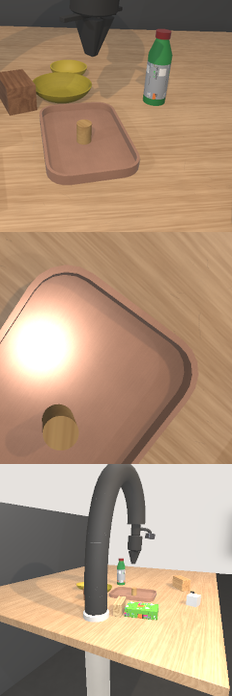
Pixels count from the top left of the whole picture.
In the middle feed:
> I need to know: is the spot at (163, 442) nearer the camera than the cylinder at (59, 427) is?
no
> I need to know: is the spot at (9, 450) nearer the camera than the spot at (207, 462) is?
yes
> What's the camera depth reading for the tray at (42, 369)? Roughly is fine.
252 millimetres
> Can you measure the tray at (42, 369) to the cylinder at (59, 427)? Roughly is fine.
50 millimetres
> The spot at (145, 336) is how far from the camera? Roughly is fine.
267 millimetres
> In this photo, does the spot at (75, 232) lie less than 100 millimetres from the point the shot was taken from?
no
